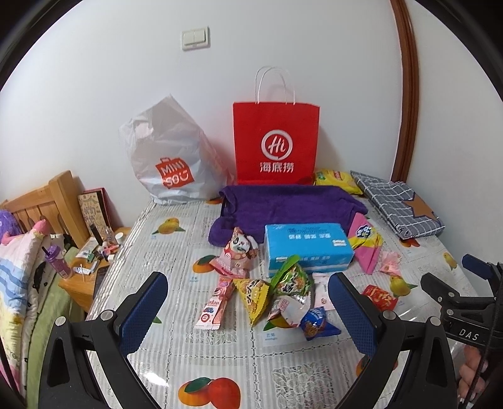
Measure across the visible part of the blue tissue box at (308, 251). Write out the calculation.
Real size ≈ 9.3 cm
Endpoints: (308, 223), (309, 274)
Size in pixels = √((309 - 308)² + (274 - 223)²) = 51 px
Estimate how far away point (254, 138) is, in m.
0.477
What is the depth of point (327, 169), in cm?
64.1
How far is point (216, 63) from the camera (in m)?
0.444
